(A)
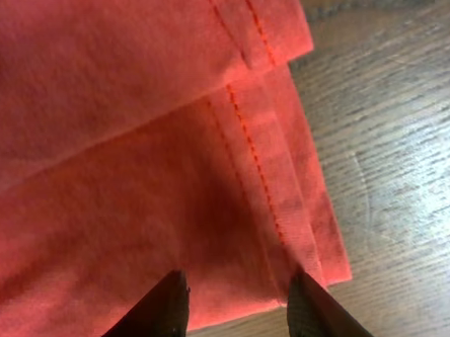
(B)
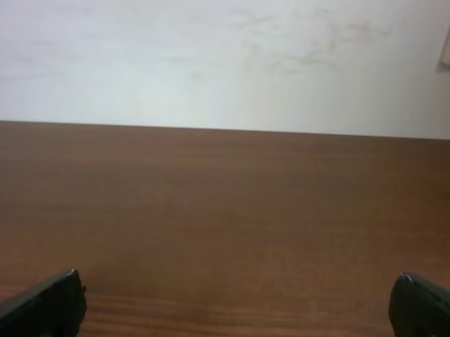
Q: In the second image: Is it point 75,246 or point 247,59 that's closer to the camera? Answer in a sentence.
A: Looking at point 75,246 and point 247,59, the camera sits closer to point 75,246.
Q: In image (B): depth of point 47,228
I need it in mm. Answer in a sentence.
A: The picture puts point 47,228 at a depth of 379 mm.
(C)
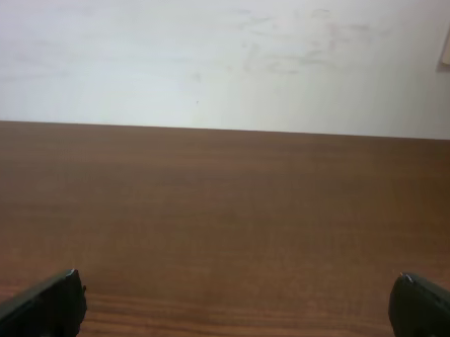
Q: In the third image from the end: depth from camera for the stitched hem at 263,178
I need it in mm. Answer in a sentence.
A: The distance from the camera to the stitched hem at 263,178 is 99 mm.
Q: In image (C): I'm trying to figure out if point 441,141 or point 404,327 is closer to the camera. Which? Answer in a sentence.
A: The nearer to the camera, of point 441,141 and point 404,327, is point 404,327.
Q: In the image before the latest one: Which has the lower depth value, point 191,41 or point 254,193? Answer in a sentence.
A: In the depth comparison of point 191,41 and point 254,193, the closer one is point 254,193.
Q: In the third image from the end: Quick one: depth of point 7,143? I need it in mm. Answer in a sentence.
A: The camera sees point 7,143 at a depth of 96 mm.
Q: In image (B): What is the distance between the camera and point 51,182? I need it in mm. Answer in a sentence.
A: The camera is separated from point 51,182 by 462 mm.
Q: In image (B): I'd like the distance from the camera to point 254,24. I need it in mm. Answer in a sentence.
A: The camera sees point 254,24 at a depth of 541 mm.
